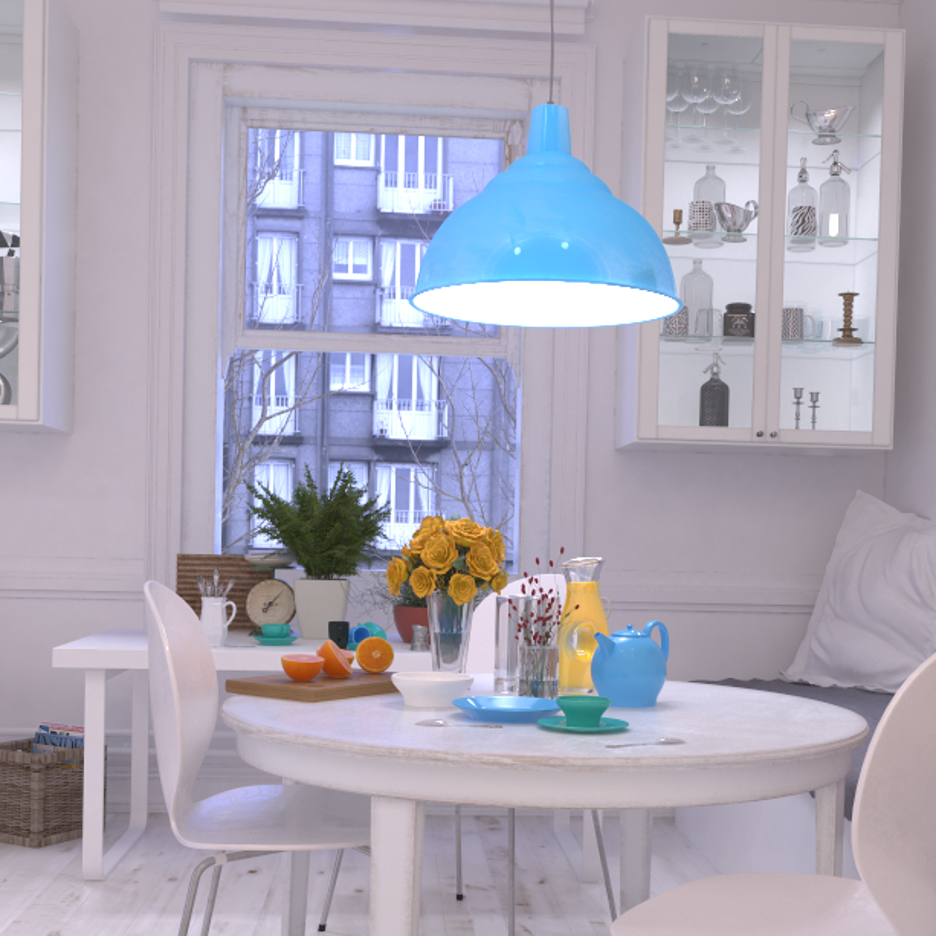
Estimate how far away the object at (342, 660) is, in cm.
262.8
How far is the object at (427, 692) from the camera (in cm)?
241.8
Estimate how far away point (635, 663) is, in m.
2.422
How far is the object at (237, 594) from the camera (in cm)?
420.1
